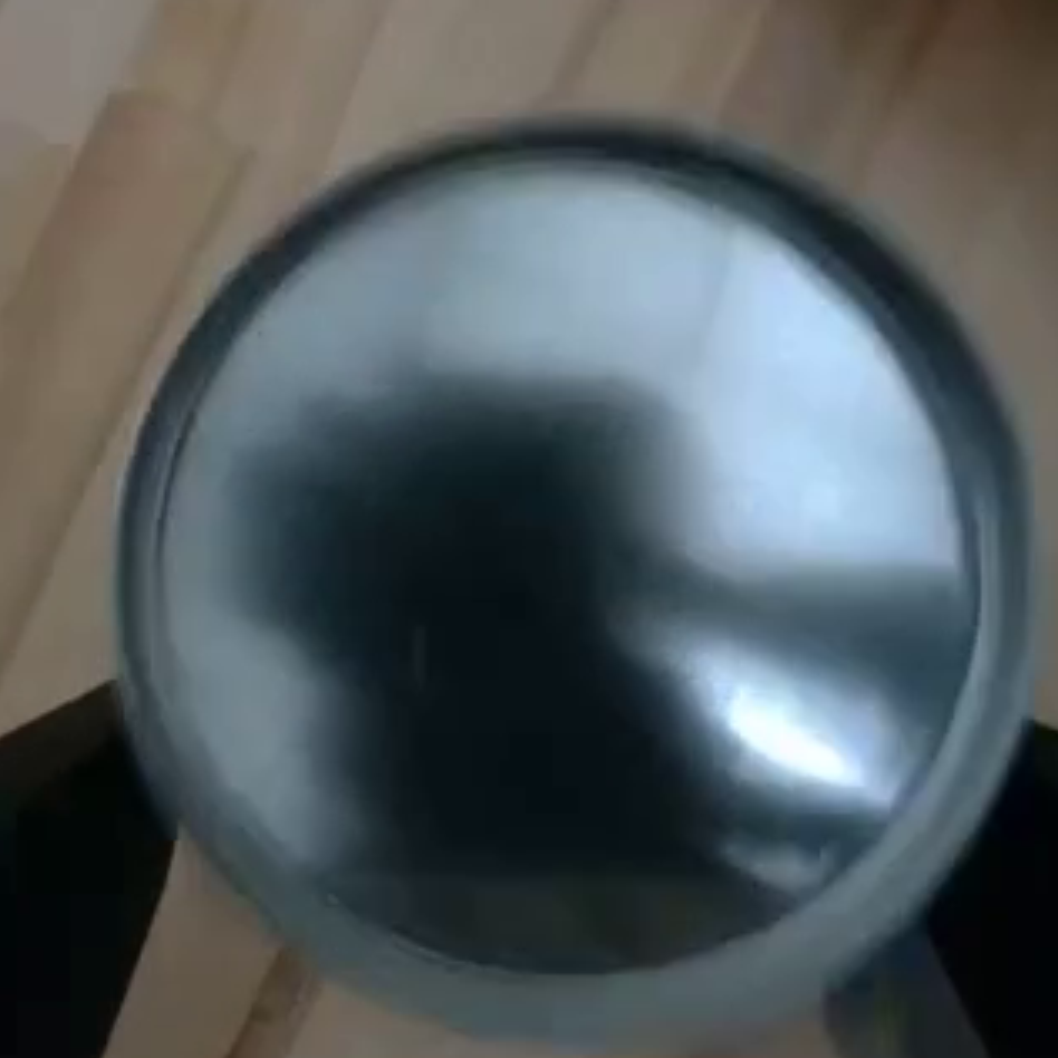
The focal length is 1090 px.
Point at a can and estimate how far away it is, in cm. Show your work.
Location: (564, 567)
Edge pixels: (574, 125), (574, 1042)
Apparent size = 1042 − 125 = 917 px
True size ≈ 6.2 cm
Distance from the camera = focal length × true size / apparent size = 1090 × 6.2 / 917 = 7.4 cm
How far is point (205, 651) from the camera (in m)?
0.07
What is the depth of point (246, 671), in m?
0.07
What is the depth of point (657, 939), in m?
0.07
